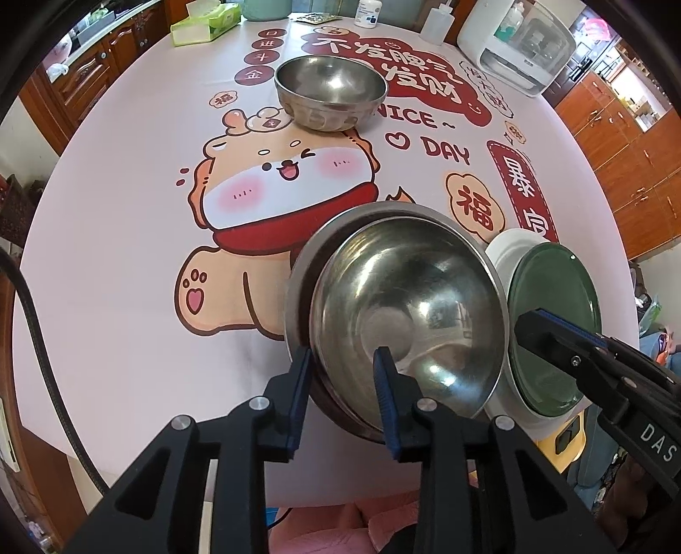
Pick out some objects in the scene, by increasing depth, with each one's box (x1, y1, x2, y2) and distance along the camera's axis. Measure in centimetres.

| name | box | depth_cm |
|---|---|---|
| stainless steel bowl | [285, 202, 508, 441] | 14.3 |
| white plate | [484, 228, 574, 441] | 21.8 |
| stainless steel bowl | [275, 56, 388, 132] | 21.9 |

